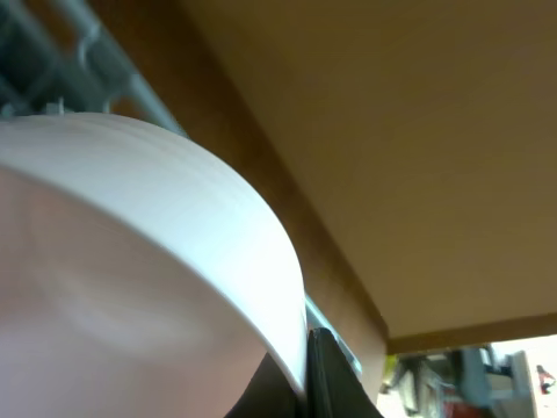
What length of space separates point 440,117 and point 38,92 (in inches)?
15.75

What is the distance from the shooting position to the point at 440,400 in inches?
69.97

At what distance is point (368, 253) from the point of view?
0.59 m

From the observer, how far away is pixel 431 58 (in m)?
0.41

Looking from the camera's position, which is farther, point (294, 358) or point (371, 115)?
point (371, 115)

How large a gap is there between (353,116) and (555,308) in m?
0.41

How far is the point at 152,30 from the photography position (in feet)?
1.41

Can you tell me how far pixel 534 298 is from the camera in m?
0.52

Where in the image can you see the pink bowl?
(109, 256)

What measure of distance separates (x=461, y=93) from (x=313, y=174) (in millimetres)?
220

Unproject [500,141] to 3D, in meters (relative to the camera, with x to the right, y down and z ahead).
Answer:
(0.266, -0.081, 0.431)

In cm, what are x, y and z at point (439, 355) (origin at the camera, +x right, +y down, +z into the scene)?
(85.3, 77.7, 193.5)

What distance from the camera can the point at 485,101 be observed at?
0.41 meters

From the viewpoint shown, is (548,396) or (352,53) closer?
(352,53)

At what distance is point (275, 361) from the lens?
69mm

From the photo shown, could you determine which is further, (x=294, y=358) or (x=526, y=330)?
(x=526, y=330)

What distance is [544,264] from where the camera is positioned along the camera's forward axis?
490mm

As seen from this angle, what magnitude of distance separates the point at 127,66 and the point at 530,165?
44.4 cm
